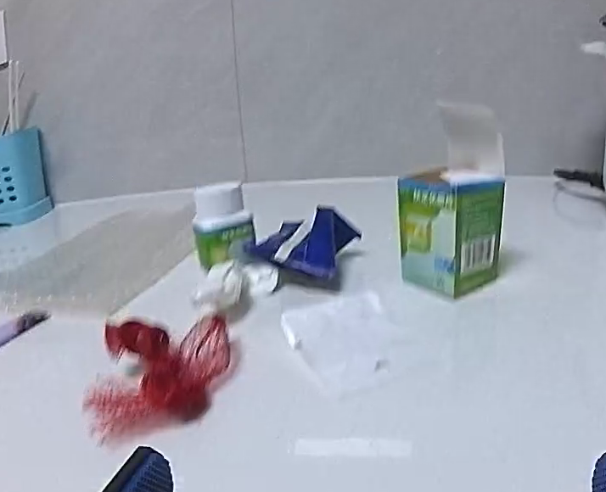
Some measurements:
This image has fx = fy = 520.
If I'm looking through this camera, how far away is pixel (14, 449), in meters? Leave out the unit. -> 0.231
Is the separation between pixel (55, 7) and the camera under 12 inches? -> No.
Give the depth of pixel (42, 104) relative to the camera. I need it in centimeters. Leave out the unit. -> 71.3
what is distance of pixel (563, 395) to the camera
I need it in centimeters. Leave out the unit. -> 22.2
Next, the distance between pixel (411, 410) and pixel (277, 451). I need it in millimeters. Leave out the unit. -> 65
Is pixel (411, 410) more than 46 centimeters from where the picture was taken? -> No.
